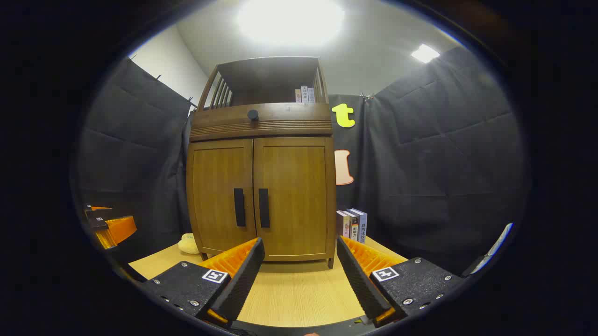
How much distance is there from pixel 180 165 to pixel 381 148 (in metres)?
1.650

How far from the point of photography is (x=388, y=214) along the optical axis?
33.09 inches

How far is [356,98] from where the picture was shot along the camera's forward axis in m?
1.347

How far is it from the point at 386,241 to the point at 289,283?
74.1cm

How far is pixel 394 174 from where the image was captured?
0.862 meters

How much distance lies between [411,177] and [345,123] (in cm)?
81.6

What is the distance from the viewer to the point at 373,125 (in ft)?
3.743

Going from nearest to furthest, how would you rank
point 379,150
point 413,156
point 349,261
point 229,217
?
point 349,261 → point 229,217 → point 413,156 → point 379,150

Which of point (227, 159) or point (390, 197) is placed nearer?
point (227, 159)

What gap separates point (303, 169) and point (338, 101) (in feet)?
3.946

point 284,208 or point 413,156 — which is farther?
point 413,156

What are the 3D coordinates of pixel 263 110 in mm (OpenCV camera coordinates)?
(-136, -261, 509)

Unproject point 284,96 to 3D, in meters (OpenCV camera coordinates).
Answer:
(-0.104, -0.567, 0.879)

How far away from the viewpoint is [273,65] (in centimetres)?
64.4

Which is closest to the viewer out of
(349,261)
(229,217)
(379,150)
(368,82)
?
(349,261)

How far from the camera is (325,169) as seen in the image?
50.5 cm

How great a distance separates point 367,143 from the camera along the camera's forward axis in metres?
1.206

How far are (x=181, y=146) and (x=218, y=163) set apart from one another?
968 mm

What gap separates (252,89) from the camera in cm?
86.6

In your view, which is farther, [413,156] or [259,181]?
[413,156]

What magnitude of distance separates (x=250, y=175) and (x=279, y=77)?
29.34 inches

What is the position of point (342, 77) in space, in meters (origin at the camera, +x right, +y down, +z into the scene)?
(0.503, -1.279, 1.409)

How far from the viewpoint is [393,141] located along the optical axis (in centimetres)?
90.0
